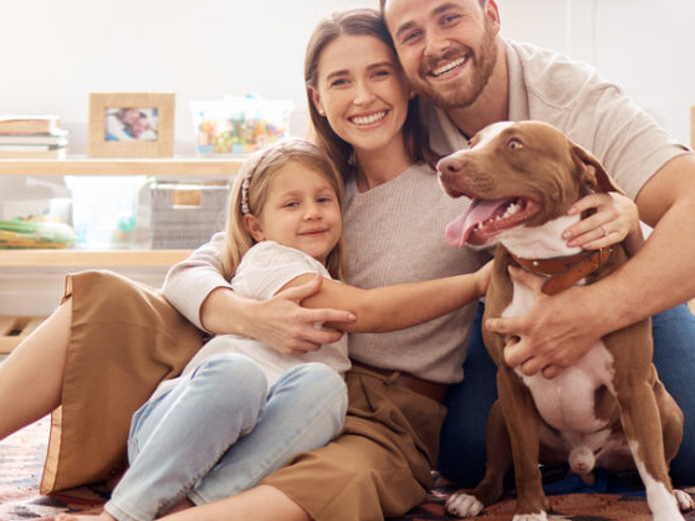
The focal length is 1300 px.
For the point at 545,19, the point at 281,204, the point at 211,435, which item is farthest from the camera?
the point at 545,19

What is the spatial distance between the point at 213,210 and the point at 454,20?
1724mm

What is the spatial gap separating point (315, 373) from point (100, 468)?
42 cm

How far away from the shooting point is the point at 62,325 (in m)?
1.91

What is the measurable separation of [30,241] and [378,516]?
6.89ft

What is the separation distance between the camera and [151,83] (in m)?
3.99

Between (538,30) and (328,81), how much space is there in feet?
6.88

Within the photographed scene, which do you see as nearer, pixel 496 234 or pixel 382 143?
pixel 496 234

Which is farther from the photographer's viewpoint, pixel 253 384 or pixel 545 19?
pixel 545 19

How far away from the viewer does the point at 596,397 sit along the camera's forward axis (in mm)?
1810

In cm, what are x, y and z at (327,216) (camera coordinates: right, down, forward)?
(-3, -6, 194)

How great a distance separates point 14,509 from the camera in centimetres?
195

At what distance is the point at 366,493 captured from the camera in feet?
5.62

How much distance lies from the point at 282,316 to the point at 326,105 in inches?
15.3

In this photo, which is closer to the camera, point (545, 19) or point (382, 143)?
point (382, 143)

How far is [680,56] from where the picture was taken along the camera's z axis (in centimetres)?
398

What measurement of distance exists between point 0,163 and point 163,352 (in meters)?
1.76

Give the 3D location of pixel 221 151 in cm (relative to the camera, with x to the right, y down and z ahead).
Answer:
(-35, -31, 369)

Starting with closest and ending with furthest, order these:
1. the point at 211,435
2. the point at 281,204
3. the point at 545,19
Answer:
the point at 211,435 < the point at 281,204 < the point at 545,19

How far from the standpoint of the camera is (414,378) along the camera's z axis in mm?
2021

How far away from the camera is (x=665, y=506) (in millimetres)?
1714

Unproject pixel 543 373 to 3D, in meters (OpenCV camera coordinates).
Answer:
(0.27, 0.16, 1.78)

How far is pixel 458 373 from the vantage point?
80.9 inches
